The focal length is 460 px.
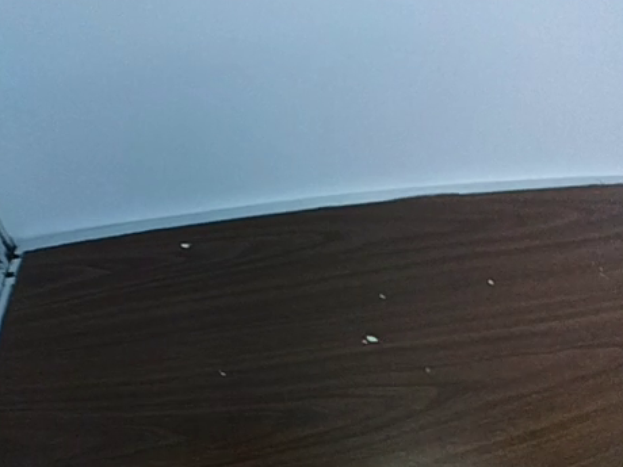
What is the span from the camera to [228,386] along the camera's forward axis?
0.34 meters

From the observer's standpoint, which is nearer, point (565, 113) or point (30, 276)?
point (30, 276)

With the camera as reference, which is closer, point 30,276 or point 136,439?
point 136,439

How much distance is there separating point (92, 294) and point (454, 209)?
15.61 inches

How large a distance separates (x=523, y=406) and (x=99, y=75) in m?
0.48

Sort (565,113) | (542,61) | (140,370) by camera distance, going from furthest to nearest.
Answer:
(565,113)
(542,61)
(140,370)

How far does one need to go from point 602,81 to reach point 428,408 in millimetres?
448

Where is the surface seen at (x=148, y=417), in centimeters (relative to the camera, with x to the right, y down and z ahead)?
(-12.9, 14.3, 32.1)

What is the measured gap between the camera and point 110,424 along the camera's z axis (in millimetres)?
315

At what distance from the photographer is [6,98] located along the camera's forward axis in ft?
1.23

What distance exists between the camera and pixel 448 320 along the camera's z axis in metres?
0.39

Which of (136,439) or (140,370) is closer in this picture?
(136,439)

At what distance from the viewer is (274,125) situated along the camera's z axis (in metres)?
0.46

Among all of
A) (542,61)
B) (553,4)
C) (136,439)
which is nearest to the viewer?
(136,439)

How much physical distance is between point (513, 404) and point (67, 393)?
37.4 cm

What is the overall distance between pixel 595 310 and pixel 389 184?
0.885ft

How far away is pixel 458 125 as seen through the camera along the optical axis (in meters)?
0.49

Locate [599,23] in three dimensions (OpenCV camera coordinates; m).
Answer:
(0.329, -0.250, 0.420)

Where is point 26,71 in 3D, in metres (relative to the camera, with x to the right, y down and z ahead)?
(-0.273, -0.163, 0.364)

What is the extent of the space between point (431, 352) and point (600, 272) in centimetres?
23.1

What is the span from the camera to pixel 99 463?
291 millimetres

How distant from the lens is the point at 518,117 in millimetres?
492

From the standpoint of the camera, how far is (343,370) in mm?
354
